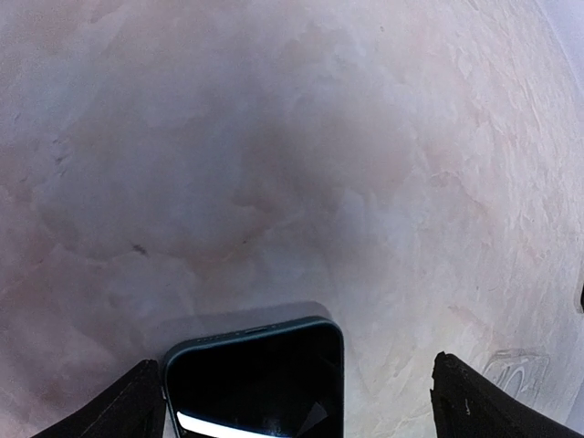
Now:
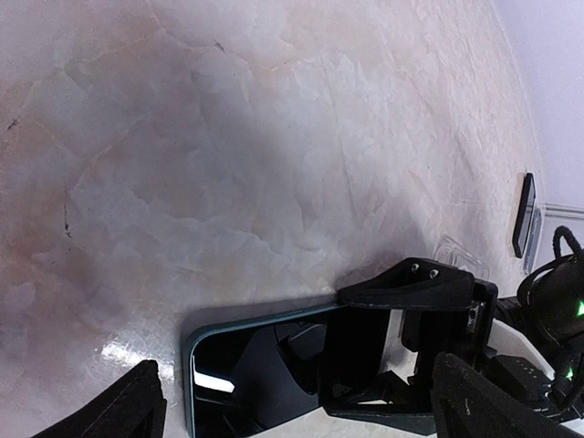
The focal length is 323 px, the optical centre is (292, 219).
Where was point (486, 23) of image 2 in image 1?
[544, 46]
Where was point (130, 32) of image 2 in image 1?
[26, 258]
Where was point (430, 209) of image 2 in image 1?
[477, 334]
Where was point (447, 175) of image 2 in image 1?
[503, 282]
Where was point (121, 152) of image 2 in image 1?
[61, 394]
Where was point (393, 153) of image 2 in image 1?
[426, 297]
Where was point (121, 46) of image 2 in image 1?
[23, 280]
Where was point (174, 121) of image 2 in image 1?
[106, 359]
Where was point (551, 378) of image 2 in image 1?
out of view
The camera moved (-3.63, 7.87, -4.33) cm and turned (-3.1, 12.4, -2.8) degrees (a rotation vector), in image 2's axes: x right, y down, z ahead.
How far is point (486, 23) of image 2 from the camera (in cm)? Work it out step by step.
Match in image 1: (544, 46)
Lens distortion: too large to triangulate
Estimated depth ≈ 34.3 cm
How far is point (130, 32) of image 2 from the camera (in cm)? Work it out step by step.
Match in image 1: (26, 258)
Lens distortion: too large to triangulate
Estimated depth ≈ 10.2 cm
